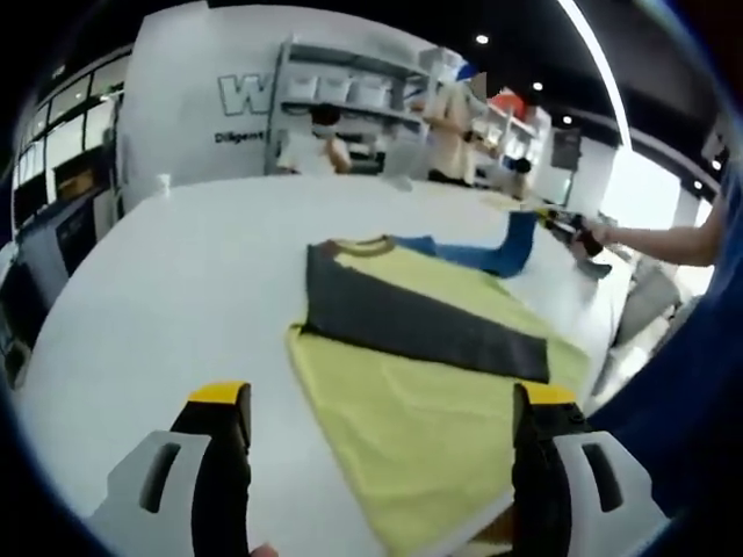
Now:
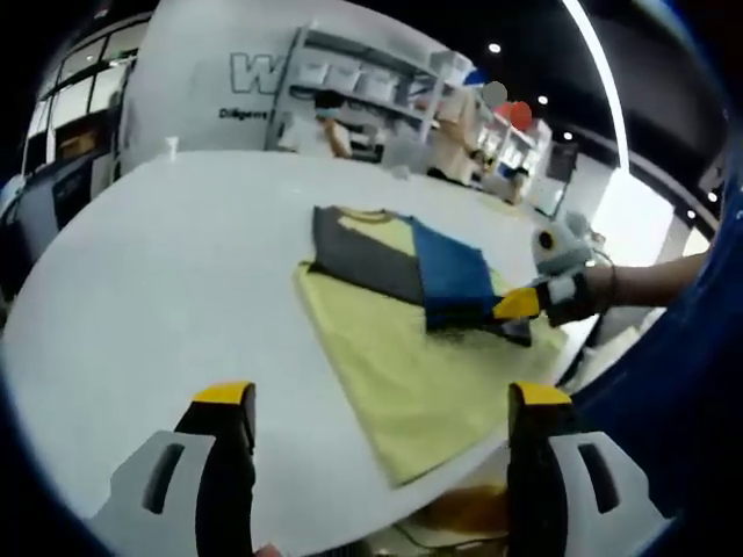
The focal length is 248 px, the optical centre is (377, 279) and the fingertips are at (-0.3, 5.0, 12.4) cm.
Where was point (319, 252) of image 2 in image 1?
[311, 309]
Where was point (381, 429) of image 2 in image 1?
[381, 514]
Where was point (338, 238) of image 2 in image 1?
[333, 285]
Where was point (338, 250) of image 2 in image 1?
[332, 301]
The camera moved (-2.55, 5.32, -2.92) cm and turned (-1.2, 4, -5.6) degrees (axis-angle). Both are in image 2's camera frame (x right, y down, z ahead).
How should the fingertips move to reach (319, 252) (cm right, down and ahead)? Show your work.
Same point in image 1: (311, 309)
Lens distortion: small
Corrected for the turn = (311, 309) rotated by (1.2, -4, 5.6) degrees = (290, 297)
Parallax in y = 297 − 252 = 45 px
Pixels from centre = 297 − 279 = 18 px
Depth = (focal length × move down − pixels from centre × move ahead) ÷ parallax = (248 × 5.32 − 18 × (-2.92)) ÷ 45 = (1319.36 − (-52.56)) ÷ 45 = 1371.92 ÷ 45 = 30.5 cm
Right of the camera = (x − centre x) × depth ÷ focal length = (319 − 377) × 30.5 ÷ 248 = -7.1 cm
Down from the camera = (y − centre y) × depth ÷ focal length = (252 − 279) × 30.5 ÷ 248 = -3.3 cm
From the fingertips = (right, down, depth) − fingertips = (-7.1, -3.3, 30.5) − (-0.3, 5.0, 12.4) = (-6.8, -8.3, 18.1) cm
Between the fingers? no
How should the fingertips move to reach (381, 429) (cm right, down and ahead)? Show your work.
Same point in image 1: (381, 514)
Lens distortion: too large to triangulate
Estimated depth ≈ 15.4 cm
Right of the camera ≈ 0.3 cm
Down from the camera ≈ 10.8 cm
From the fingertips = (right, down, depth) − fingertips = (0.3, 10.8, 15.4) − (-0.3, 5.0, 12.4) = (0.6, 5.8, 3.0) cm
Between the fingers? no
